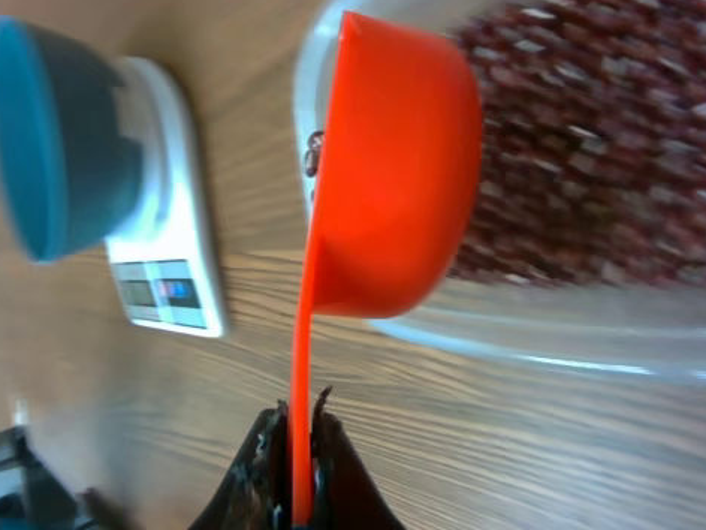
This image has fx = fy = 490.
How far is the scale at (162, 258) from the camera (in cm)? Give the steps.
Physical size ≈ 21.2 cm
Edge pixels: (127, 57), (175, 331)
Size in pixels = √((175 − 127)² + (331 − 57)²) = 278 px
Distance = focal length × physical size ÷ size in pixels = 490 × 21.2 ÷ 278 = 37.4 cm
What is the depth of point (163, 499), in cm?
52.5
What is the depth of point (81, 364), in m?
0.66
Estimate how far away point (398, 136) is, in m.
0.10
